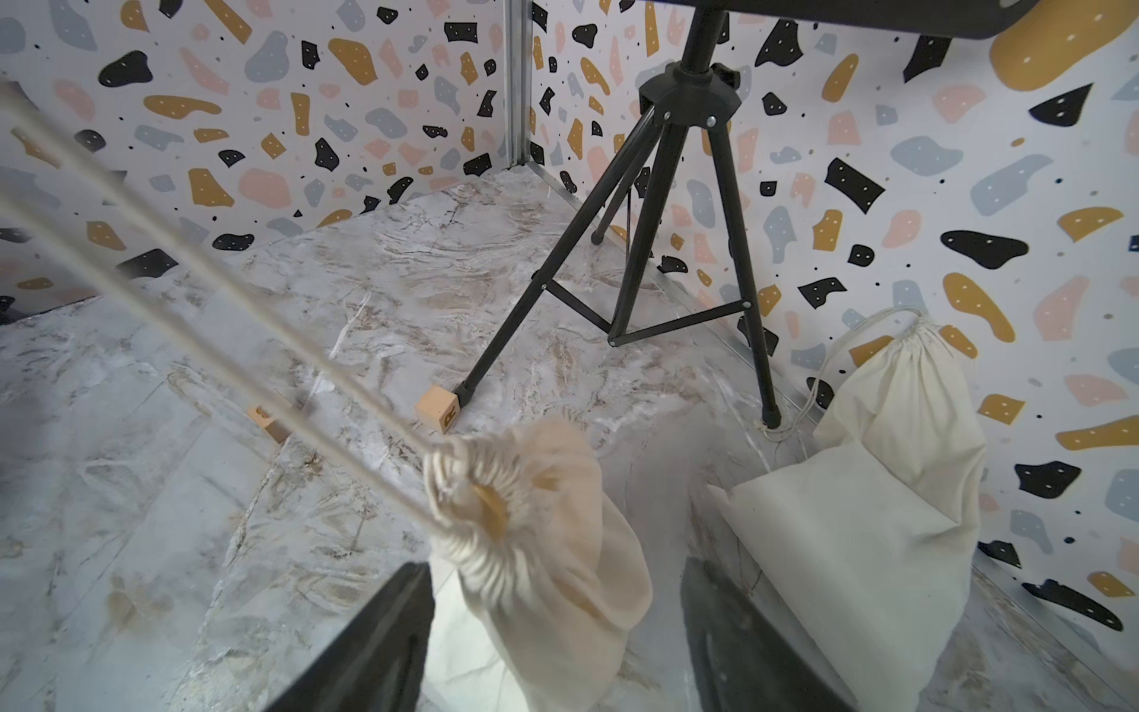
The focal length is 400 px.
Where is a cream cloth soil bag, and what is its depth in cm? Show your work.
Position in the image: (856, 525)
Endpoints: (789, 606), (982, 466)
Size in the image = sqrt((982 - 789)**2 + (606 - 466)**2) = 238 px
Physical size ~ 17.1 cm
Depth = focal length * physical size / size in the image = 400 * 17.1 / 238 = 28.7 cm
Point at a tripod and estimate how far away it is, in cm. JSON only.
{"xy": [690, 97], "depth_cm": 26.1}
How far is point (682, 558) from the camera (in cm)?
35.4
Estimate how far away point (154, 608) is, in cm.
30.2
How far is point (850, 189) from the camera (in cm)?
37.5
